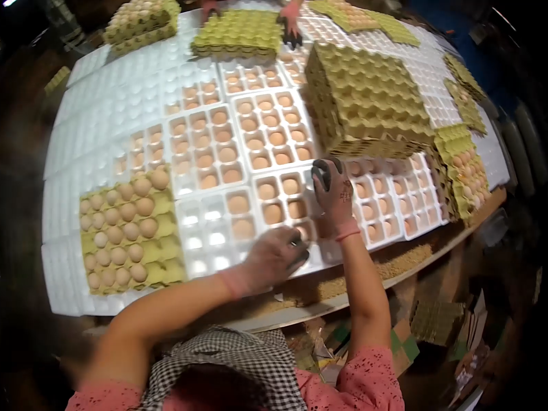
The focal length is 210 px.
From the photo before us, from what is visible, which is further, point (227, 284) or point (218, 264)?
point (218, 264)

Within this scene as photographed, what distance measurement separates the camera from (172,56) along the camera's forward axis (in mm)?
565

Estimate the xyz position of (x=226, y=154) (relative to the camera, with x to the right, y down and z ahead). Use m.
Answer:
(-0.119, -0.129, 0.514)

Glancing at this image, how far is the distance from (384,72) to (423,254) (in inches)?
24.19

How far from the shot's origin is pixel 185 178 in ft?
1.664

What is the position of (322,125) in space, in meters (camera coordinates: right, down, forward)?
(0.122, -0.190, 0.473)

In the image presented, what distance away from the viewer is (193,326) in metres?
0.511

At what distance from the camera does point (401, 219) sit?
0.497m

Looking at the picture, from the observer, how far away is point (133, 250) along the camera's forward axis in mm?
378

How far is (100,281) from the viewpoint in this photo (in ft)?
1.158

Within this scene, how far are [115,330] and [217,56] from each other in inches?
31.34

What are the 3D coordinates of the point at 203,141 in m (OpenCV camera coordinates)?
(-0.192, -0.180, 0.543)

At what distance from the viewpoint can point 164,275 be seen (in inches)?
15.44

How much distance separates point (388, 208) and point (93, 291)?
822mm

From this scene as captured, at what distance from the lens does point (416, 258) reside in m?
0.603

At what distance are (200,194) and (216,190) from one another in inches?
1.51

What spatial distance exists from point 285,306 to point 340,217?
1.260 feet

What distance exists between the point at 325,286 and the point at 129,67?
110.2cm

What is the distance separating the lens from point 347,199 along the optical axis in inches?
15.27
